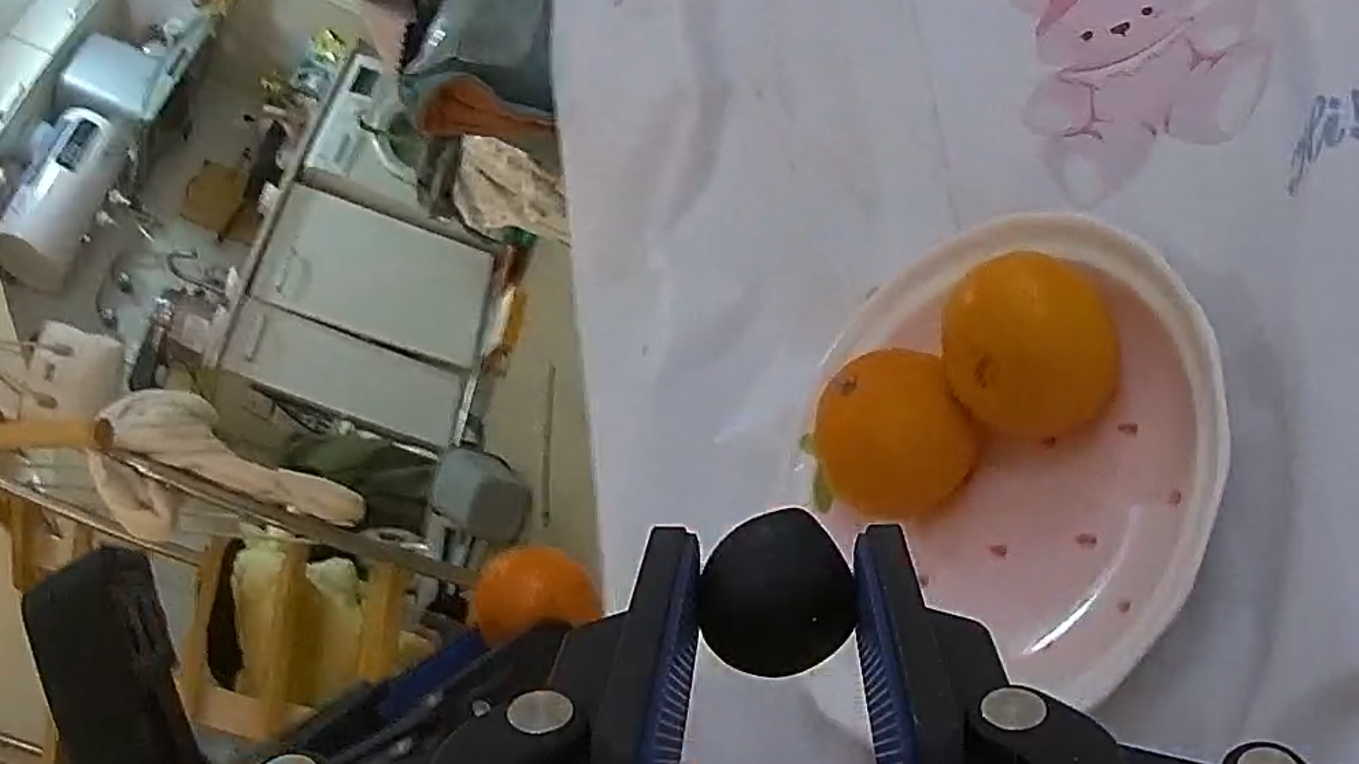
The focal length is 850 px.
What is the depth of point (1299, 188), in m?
0.220
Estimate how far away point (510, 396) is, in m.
2.281
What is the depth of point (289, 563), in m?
1.574
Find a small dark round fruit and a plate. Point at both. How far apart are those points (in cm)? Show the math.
Small dark round fruit: pixel (777, 590), depth ≈ 11.4 cm
Plate: pixel (1206, 442), depth ≈ 21.6 cm
Difference in the image plane ≈ 12.2 cm
Depth difference = 21.6 - 11.4 = 10.2 cm
Distance = sqrt(difference in the image plane^2 + depth difference^2) = sqrt(12.2^2 + 10.2^2) = 15.9 cm
